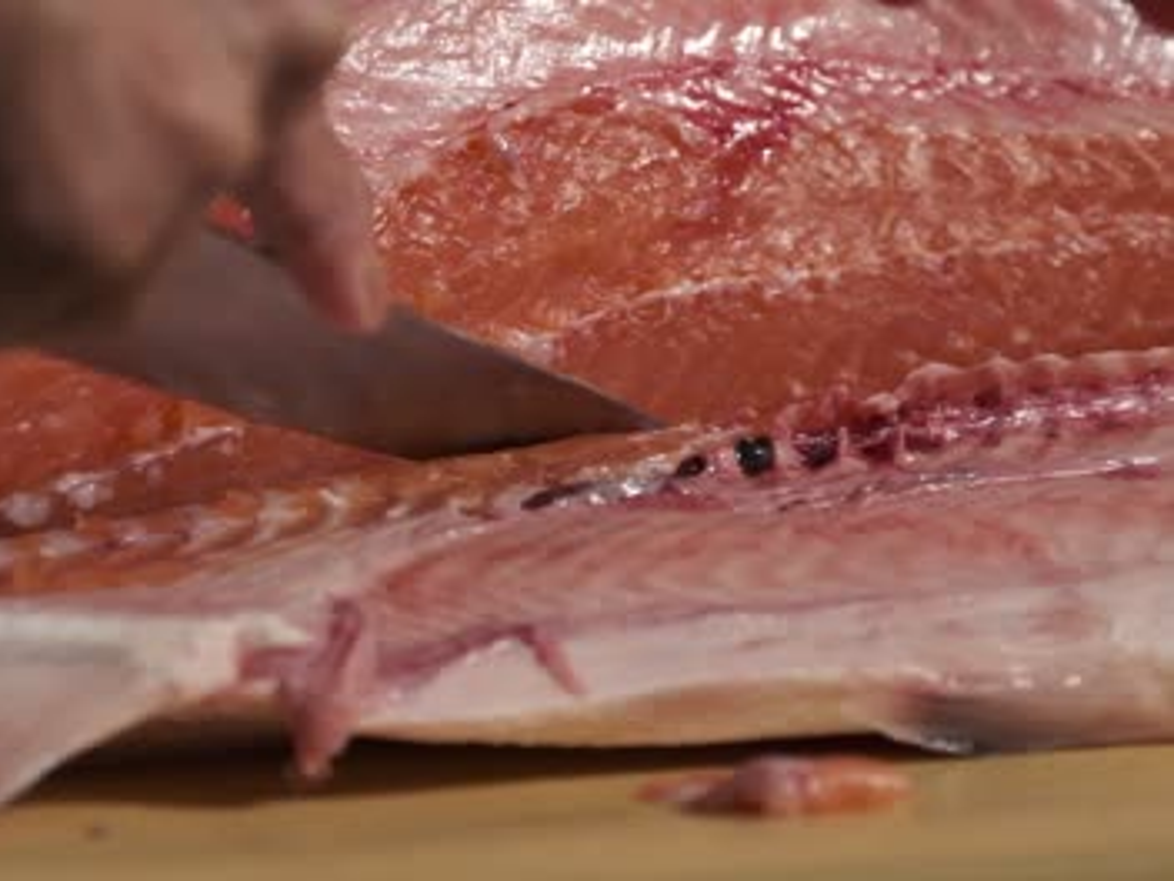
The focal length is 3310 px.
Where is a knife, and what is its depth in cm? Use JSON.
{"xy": [338, 368], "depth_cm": 76.7}
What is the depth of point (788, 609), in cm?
76.1
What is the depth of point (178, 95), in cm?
49.8
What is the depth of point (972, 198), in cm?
88.1
